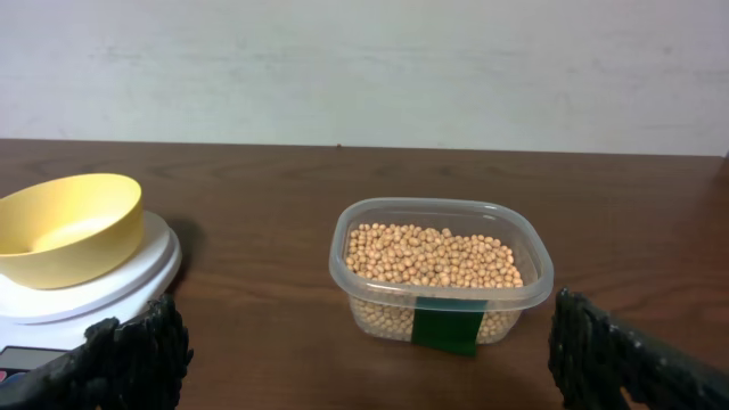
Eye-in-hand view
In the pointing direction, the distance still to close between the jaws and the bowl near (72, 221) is 226 mm.
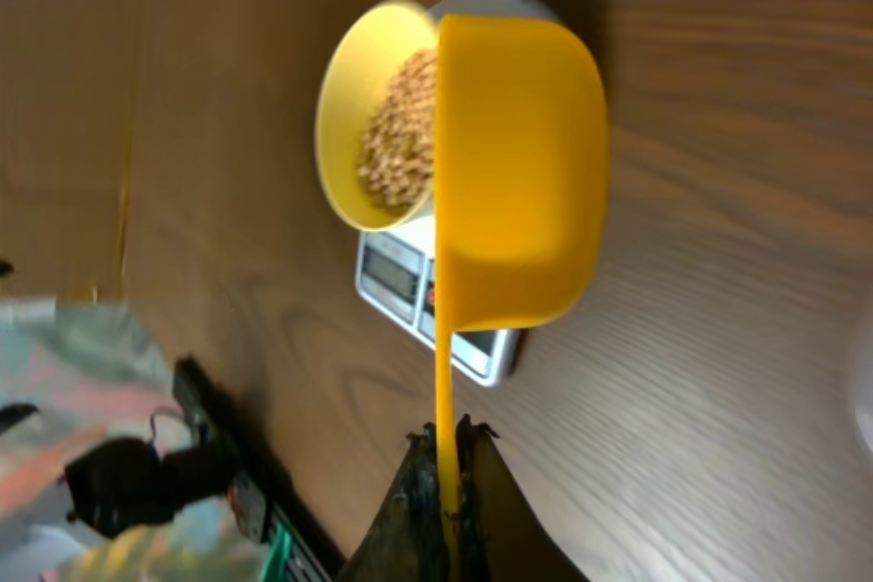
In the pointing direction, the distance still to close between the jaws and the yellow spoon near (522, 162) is 27 mm.
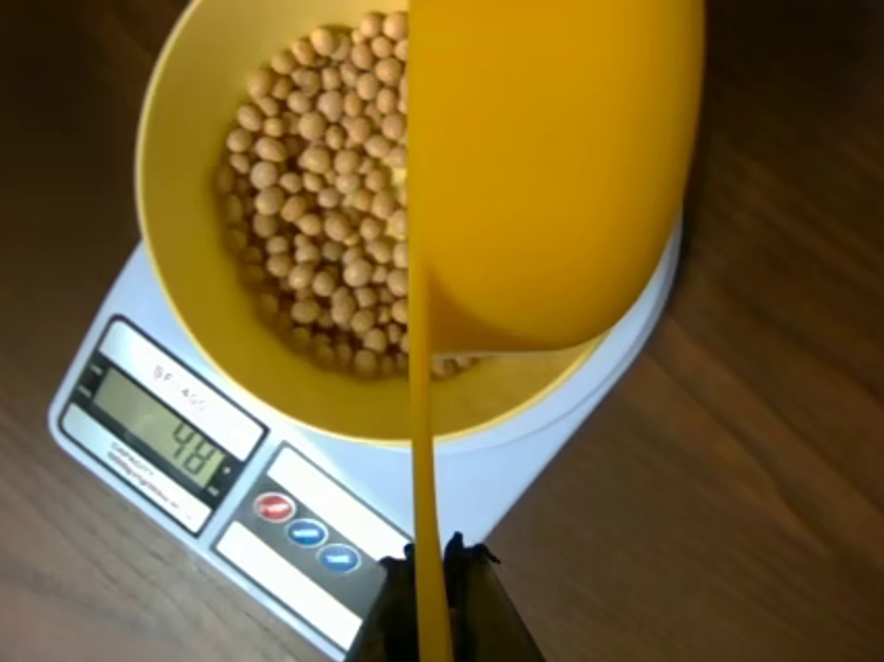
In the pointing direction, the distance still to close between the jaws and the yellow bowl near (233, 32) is 104 mm.
